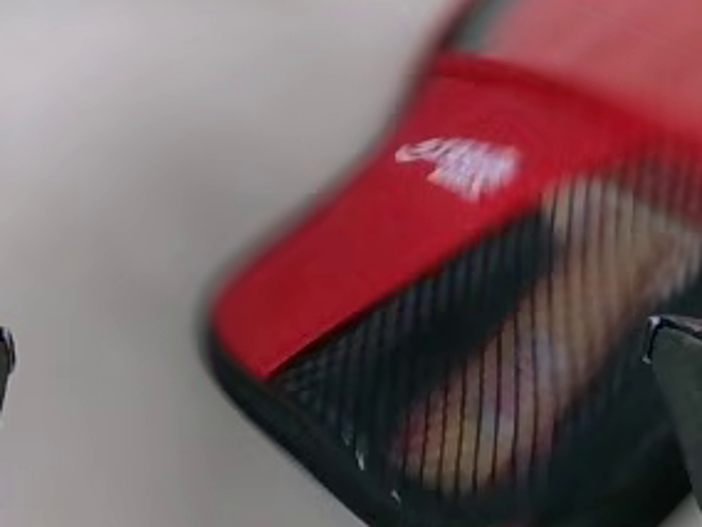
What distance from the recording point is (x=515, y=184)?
0.283 metres

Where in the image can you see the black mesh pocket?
(535, 347)

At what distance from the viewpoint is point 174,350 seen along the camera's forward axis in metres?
0.266

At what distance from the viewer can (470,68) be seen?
30.3 centimetres

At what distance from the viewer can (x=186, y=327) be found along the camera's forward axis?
269mm

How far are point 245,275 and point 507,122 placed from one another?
89 mm

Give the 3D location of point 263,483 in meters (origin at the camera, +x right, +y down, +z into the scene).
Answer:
(-0.022, 0.057, 0.250)

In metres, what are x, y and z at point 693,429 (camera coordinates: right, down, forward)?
(0.034, 0.016, 0.101)

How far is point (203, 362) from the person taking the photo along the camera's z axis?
265mm

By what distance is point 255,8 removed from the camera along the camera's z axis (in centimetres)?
34.0

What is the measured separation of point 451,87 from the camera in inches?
11.82

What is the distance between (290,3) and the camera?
1.122 feet

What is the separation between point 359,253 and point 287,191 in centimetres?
3.7
